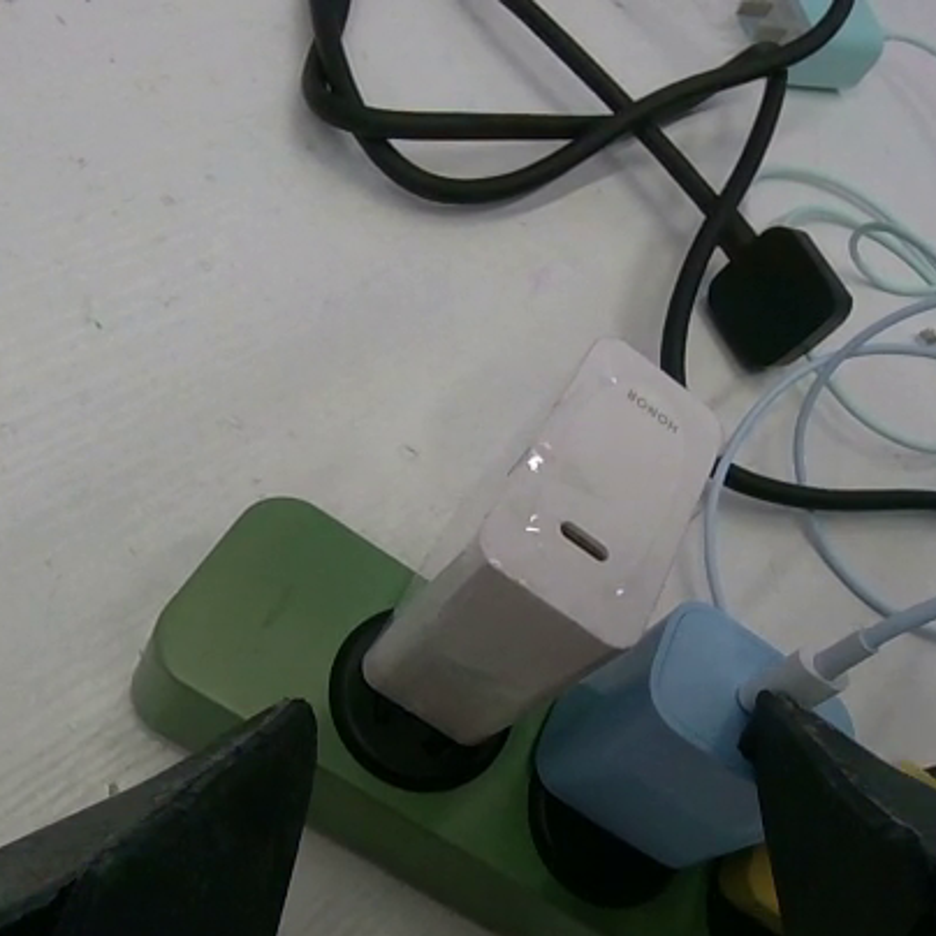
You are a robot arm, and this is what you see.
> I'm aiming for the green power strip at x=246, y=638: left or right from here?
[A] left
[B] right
A
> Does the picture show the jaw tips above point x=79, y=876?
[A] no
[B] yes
B
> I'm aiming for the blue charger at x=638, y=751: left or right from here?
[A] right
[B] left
A
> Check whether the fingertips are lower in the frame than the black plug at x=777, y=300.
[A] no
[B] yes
B
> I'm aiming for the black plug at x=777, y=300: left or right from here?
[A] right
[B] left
A
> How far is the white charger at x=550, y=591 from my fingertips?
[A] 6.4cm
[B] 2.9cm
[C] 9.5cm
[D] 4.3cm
B
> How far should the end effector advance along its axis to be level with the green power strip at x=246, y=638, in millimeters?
19mm.
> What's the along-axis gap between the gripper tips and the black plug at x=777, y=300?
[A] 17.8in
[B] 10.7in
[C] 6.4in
C
